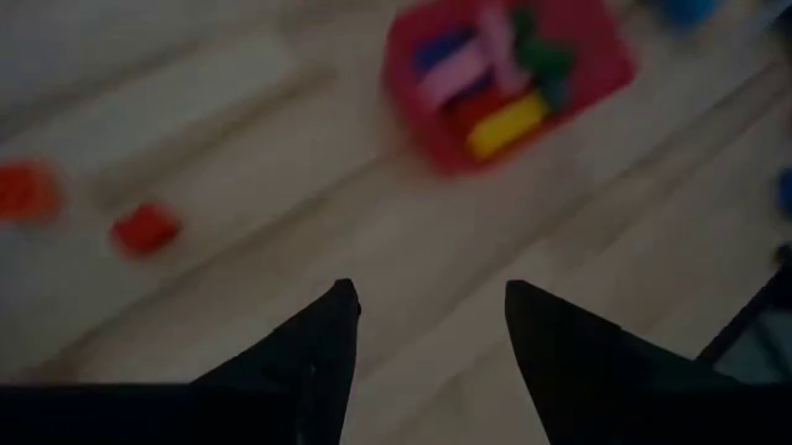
Prompt: To reach the yellow block near (515, 119) in this image, which way should the red block near (146, 229) go vertically?
Response: up

Prompt: If the orange block near (29, 183) stays put, which way does the yellow block near (515, 119) go to reach it, right or left?
Response: left

Prompt: To get to the red block near (146, 229), must the yellow block near (515, 119) move right or left in the picture?
Response: left

Prompt: i'm wondering: would 6 centimetres forward leave the fingertips short of the orange block near (29, 183)? (yes/no)
Response: yes

Prompt: Does a 60 centimetres forward stroke of the gripper leave the fingertips short of the yellow block near (515, 119)? (yes/no)
Response: no

